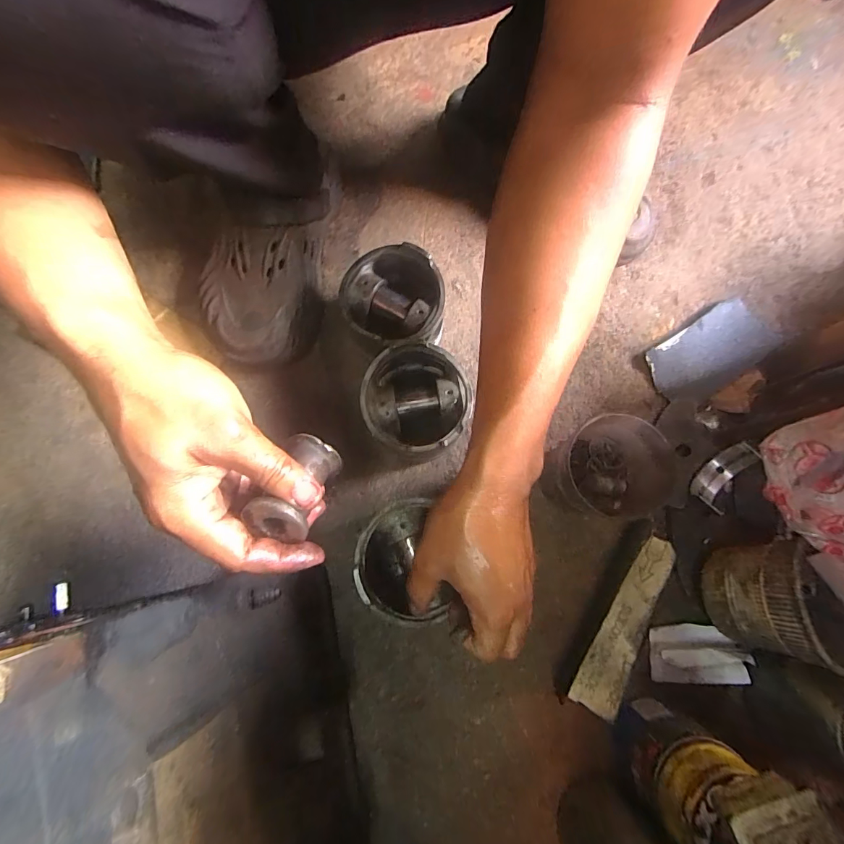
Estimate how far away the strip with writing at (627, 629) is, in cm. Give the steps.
Edges: (658, 537), (589, 711)
True span ~ 16.9 cm
Span in the image = sqrt((658 - 589)**2 + (711 - 537)**2) = 187 px
Focal length ~ 420 px
Depth = focal length * true span / span in the image = 420 * 16.9 / 187 = 38.0 cm
